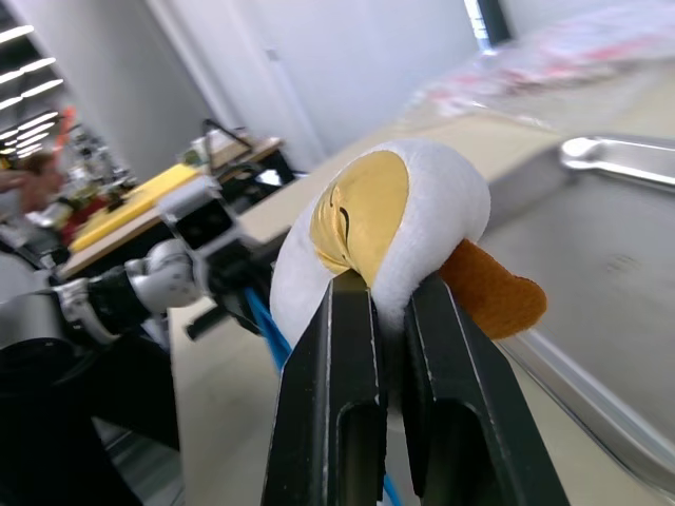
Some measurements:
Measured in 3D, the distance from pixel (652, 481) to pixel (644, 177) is 0.25 m.
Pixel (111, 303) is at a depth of 0.38 m.
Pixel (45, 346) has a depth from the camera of 0.35 m.
